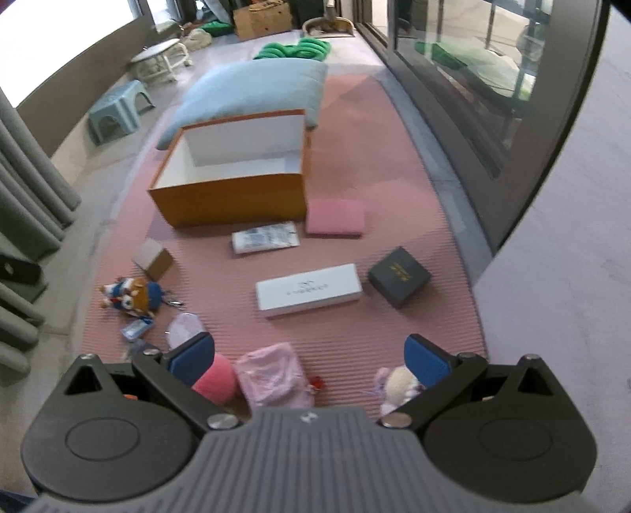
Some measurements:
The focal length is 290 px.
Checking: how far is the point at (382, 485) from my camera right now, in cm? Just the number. 3.9
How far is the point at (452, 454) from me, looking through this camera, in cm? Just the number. 4.5
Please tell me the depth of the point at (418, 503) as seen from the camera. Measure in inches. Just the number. 1.4
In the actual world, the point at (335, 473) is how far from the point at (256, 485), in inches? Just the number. 0.5
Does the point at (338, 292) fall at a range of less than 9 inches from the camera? no
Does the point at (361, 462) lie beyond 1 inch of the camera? yes
